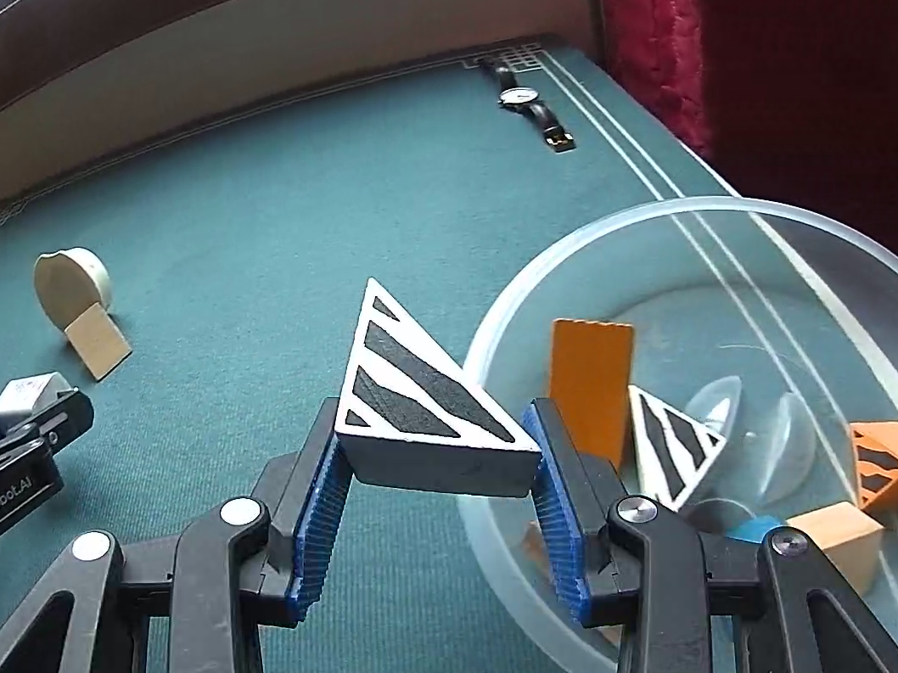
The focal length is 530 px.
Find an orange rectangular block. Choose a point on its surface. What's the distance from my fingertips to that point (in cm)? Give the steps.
Where the fingertips would meet: pixel (447, 419), depth ≈ 12.9 cm
Orange rectangular block: pixel (590, 384), depth ≈ 17.5 cm
Forward = object depth - fingertip depth = 17.5 - 12.9 = 4.6 cm
Right of the fingertips ≈ 5.0 cm
Down from the fingertips ≈ 0.2 cm
Total distance = sqrt(forward^2 + right^2 + down^2) = sqrt(4.6^2 + 5.0^2 + 0.2^2) = 6.8 cm
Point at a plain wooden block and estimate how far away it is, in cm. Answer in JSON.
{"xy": [836, 538], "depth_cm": 12.1}
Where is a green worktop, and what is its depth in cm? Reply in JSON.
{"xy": [289, 222], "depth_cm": 34.2}
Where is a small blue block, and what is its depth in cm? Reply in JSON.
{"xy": [755, 529], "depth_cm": 14.1}
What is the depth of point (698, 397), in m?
0.20
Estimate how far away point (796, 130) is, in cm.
32.5
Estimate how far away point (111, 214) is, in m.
0.41
